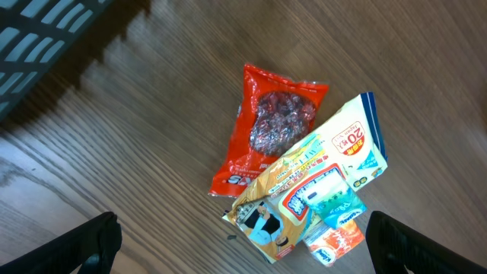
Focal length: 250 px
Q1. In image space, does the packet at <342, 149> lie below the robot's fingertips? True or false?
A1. False.

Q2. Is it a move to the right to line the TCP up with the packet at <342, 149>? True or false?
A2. true

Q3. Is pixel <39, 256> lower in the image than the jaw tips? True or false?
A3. True.

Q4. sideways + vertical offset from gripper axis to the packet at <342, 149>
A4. It's 11.3 centimetres right and 6.4 centimetres down in the gripper's frame.

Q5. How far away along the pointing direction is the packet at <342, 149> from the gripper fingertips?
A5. 17.7 centimetres along the approach axis.

